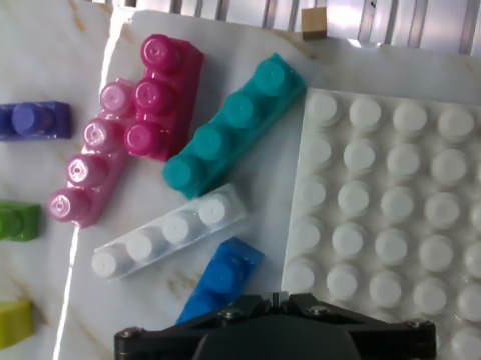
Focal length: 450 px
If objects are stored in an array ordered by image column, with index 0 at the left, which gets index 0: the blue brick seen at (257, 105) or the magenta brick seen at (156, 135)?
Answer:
The magenta brick
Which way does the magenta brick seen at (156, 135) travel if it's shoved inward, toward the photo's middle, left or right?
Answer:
Right
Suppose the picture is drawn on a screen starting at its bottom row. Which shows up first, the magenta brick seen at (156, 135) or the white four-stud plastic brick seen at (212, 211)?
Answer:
The white four-stud plastic brick
